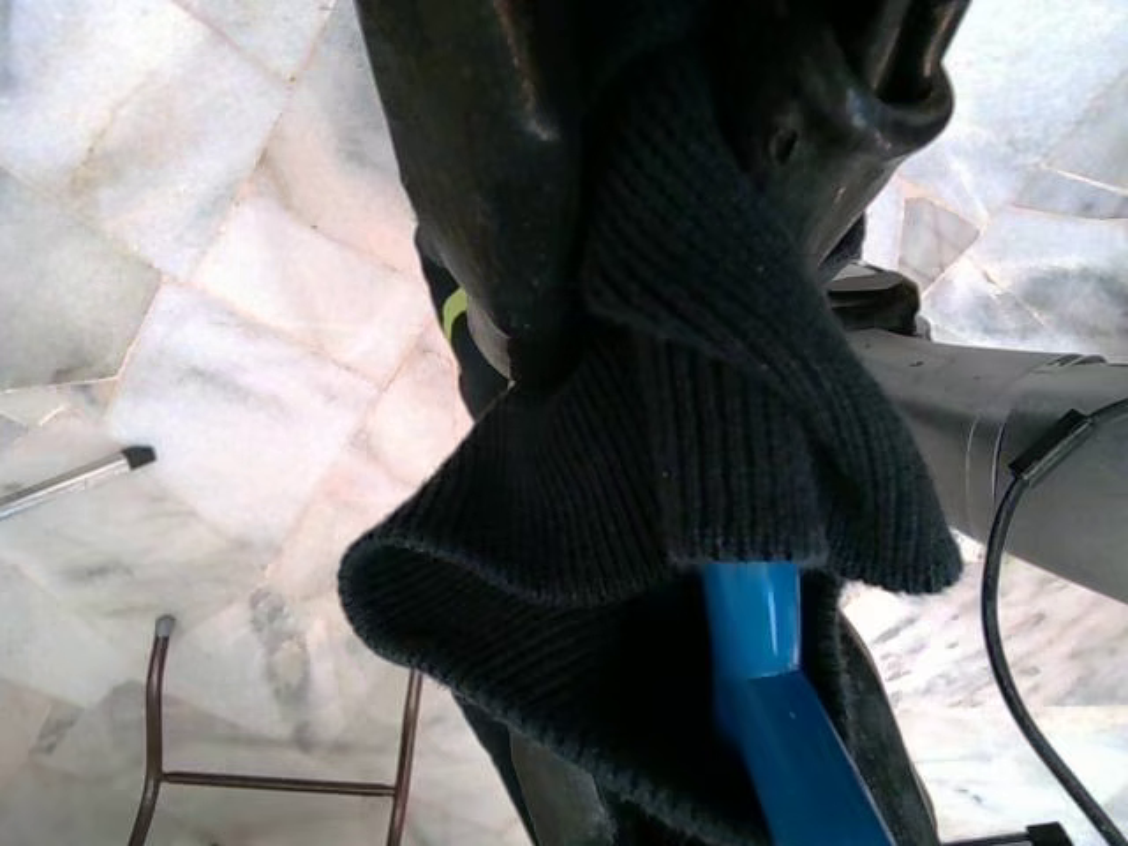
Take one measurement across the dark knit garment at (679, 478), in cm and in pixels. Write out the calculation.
True size ≈ 6.0 cm
Endpoints: (362, 637), (873, 382)
Size in pixels = √((873 - 362)² + (637 - 382)²) = 571 px
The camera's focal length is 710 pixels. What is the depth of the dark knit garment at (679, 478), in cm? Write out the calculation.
Distance = focal length · true size / size in pixels = 710 · 6.0 / 571 = 7.5 cm
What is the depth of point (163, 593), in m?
1.050
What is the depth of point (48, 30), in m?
0.708
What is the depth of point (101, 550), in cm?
101.1
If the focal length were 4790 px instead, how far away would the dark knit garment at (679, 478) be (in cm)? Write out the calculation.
Distance = focal length · true size / size in pixels = 4790 · 6.0 / 571 = 50.3 cm
